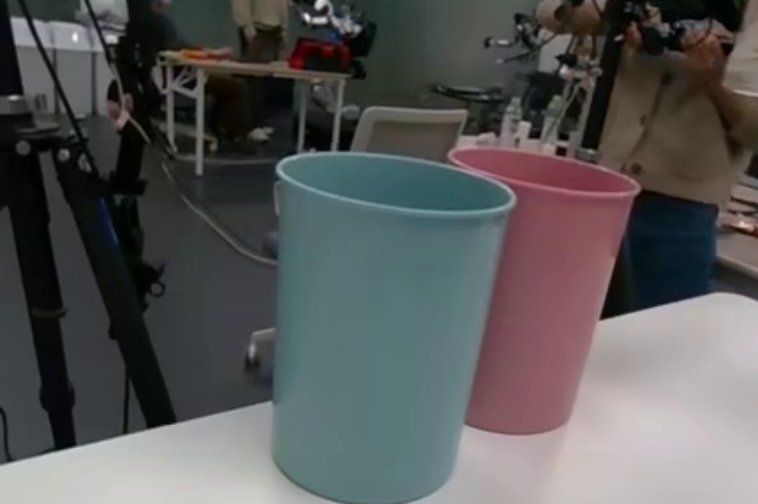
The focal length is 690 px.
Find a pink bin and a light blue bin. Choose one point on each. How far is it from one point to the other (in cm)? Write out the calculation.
Pink bin: at (559, 252), depth ≈ 50.7 cm
Light blue bin: at (383, 298), depth ≈ 39.3 cm
Gap in the image plane ≈ 12.9 cm
Depth gap = 50.7 − 39.3 = 11.4 cm
Total distance = √(gap in the image plane² + depth gap²) = √(12.9² + 11.4²) = 17.2 cm
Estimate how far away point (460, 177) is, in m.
0.496
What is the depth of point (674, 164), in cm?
142.2
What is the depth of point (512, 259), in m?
0.512
